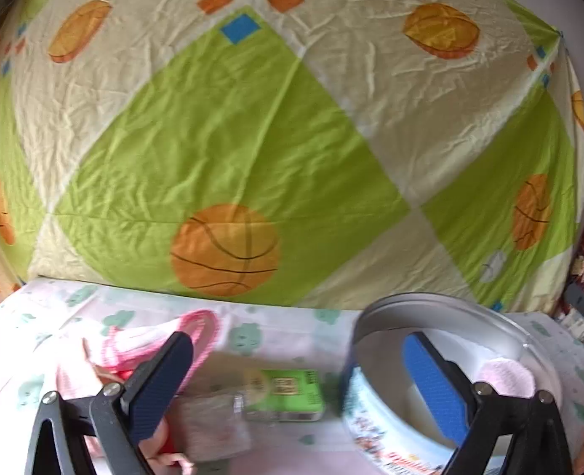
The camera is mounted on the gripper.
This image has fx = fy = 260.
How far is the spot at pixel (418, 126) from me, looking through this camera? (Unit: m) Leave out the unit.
0.283

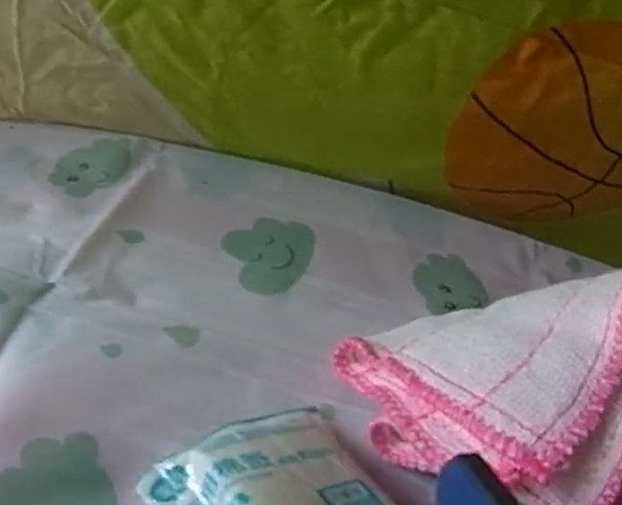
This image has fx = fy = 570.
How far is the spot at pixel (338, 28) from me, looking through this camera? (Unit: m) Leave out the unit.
0.266

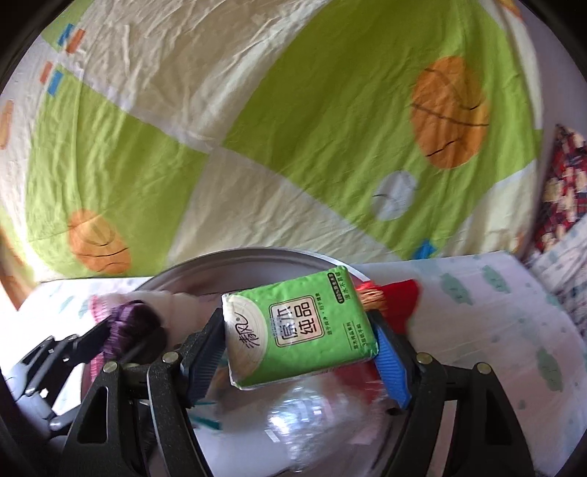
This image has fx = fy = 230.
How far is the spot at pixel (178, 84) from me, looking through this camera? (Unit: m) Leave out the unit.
0.162

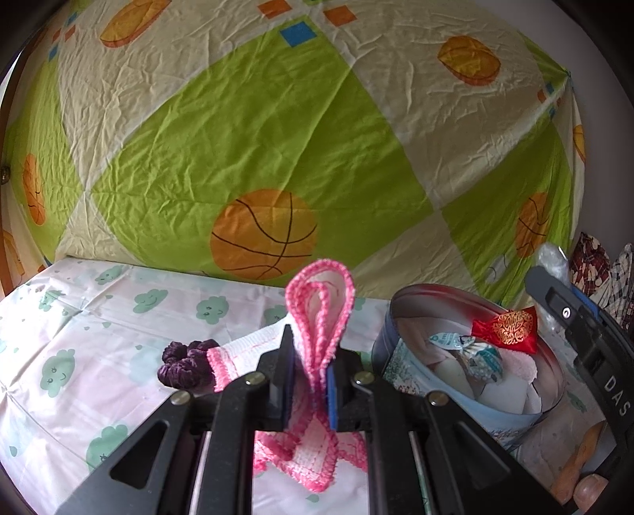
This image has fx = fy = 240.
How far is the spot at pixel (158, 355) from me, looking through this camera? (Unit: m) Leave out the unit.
0.204

